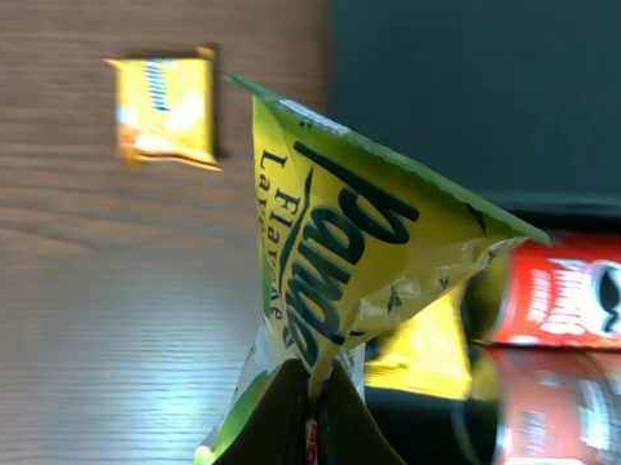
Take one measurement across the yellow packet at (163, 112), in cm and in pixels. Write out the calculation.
True size ~ 5.8 cm
Edge pixels: (161, 59), (165, 159)
Apparent size = sqrt((165 - 161)**2 + (159 - 59)**2) = 100 px
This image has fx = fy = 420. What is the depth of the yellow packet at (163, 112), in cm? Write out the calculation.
Depth = focal length * true size / apparent size = 420 * 5.8 / 100 = 24.4 cm
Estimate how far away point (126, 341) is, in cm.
27.0
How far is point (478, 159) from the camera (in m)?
0.20
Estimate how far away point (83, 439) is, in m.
0.27
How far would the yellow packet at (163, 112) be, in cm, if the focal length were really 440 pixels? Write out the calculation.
Depth = focal length * true size / apparent size = 440 * 5.8 / 100 = 25.5 cm
